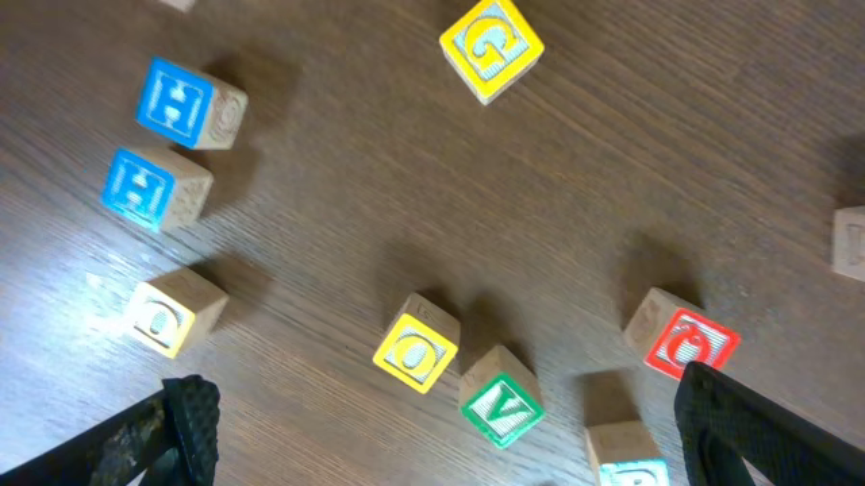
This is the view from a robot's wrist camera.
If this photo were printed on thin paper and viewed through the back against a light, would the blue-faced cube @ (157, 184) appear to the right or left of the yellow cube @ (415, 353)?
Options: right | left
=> right
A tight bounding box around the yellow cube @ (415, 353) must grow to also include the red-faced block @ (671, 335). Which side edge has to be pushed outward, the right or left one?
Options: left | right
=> right
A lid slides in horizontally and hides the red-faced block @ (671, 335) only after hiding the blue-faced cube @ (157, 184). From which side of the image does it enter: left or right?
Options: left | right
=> left
